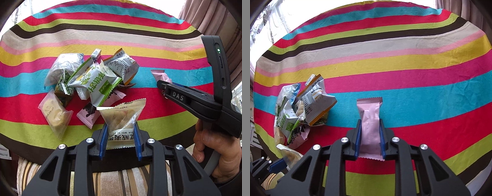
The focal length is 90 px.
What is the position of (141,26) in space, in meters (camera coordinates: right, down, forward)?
(0.089, -0.330, 0.310)

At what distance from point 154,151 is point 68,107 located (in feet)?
0.49

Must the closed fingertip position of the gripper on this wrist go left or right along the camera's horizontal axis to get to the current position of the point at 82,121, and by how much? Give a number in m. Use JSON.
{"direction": "left", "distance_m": 0.065}

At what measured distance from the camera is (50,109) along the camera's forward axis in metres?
0.12

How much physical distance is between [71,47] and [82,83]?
17.4cm

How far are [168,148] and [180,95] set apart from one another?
0.06m

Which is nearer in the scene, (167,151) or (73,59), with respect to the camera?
(167,151)

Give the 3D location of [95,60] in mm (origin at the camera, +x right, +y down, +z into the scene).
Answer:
(-61, -94, 197)

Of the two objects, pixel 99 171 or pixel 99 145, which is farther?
pixel 99 171

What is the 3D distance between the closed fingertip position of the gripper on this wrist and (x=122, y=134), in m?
0.03

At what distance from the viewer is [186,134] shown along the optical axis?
162 millimetres

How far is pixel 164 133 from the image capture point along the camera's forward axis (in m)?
0.16

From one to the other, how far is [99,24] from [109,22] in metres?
0.05

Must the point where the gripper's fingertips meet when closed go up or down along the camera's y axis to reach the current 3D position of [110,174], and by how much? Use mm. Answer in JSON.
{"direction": "down", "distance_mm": 79}

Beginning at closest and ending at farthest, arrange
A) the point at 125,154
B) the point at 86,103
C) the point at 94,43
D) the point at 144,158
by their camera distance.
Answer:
1. the point at 144,158
2. the point at 125,154
3. the point at 86,103
4. the point at 94,43

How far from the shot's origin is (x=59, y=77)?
0.446 ft

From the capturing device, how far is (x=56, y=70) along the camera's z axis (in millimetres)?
131

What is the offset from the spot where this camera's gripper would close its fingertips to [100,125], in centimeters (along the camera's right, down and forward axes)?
(-3.3, 0.7, 1.5)

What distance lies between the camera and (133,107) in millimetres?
118

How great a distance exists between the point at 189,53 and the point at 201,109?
0.34 metres

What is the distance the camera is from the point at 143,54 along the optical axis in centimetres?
24.8

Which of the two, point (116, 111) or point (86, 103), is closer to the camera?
point (116, 111)

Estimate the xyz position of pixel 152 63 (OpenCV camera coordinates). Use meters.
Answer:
(0.088, -0.105, 0.240)

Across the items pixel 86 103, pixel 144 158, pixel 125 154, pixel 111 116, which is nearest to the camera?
pixel 144 158

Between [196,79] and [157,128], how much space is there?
0.805 ft

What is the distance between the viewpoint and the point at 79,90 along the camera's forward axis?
15.4cm

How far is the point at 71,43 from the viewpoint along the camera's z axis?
20.7cm
